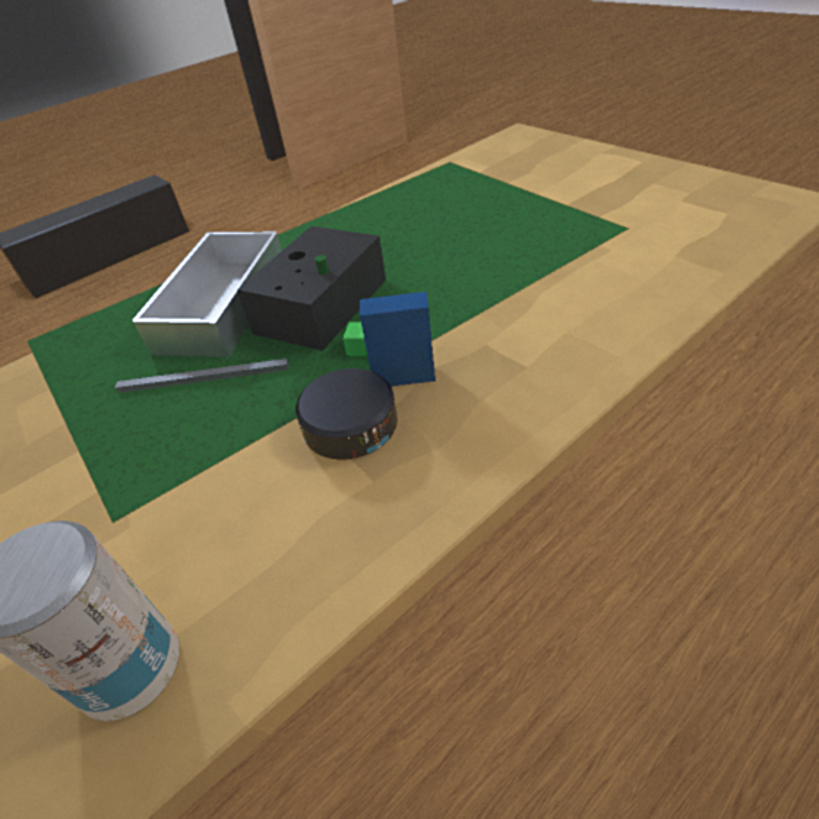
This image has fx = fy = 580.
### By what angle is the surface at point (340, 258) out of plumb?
approximately 90°

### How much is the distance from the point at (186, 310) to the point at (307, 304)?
approximately 20cm

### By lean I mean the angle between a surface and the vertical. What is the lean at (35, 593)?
approximately 90°

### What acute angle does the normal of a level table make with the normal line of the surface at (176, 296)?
approximately 90°

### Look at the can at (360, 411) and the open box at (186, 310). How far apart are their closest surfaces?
approximately 14cm

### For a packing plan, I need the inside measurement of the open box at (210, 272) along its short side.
approximately 9cm

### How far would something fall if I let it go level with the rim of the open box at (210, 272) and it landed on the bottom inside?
approximately 4cm

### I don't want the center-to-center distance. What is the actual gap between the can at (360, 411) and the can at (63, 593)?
approximately 17cm

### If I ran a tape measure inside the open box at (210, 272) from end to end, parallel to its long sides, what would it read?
approximately 18cm

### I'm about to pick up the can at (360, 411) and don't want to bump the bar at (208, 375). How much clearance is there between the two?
approximately 7cm

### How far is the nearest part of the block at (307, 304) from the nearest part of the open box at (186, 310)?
approximately 1cm

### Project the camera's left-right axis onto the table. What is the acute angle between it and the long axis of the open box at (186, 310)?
approximately 80°

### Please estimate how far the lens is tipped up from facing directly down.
approximately 46°

